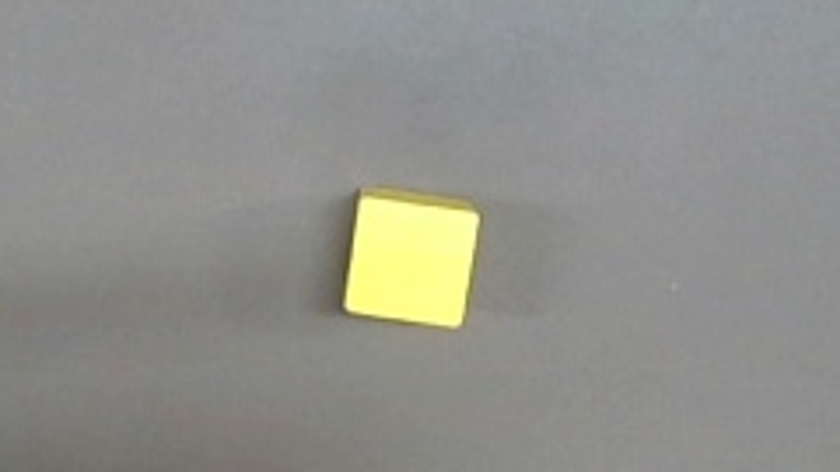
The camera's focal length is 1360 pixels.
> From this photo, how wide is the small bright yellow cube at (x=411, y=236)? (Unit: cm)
4.9cm
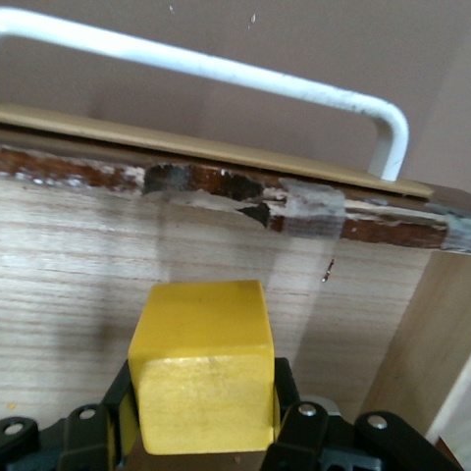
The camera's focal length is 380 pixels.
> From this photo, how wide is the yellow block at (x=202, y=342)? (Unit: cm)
4.7cm
